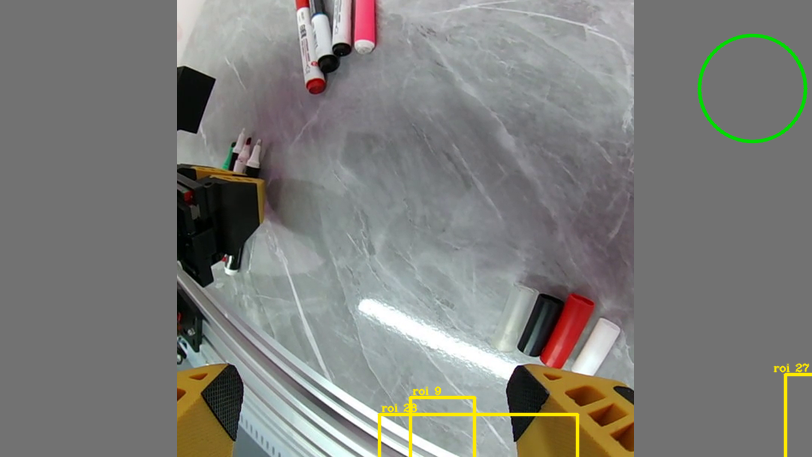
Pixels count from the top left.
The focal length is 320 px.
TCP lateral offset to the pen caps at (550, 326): 0.087 m right
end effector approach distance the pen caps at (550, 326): 0.041 m
